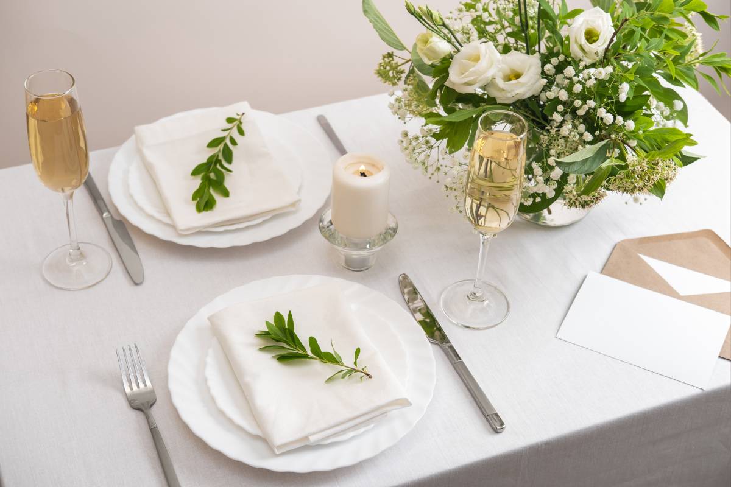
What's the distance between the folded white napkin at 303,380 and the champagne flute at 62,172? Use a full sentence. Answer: The actual distance between the folded white napkin at 303,380 and the champagne flute at 62,172 is close to 330 mm.
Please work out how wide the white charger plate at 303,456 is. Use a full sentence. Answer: The span of the white charger plate at 303,456 from edge to edge is 251 mm.
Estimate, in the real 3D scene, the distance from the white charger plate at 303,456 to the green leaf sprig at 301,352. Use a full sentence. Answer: Taking depth into account, the white charger plate at 303,456 and the green leaf sprig at 301,352 are 107 mm apart.
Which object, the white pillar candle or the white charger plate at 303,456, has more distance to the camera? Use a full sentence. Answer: Comparing the white pillar candle with the white charger plate at 303,456, the object at greater depth is the white pillar candle.
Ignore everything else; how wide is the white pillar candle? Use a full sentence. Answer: From the image, the width of the white pillar candle is estimated at 57 mm.
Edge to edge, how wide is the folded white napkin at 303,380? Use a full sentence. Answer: Width-wise, the folded white napkin at 303,380 comes in at 176 mm.
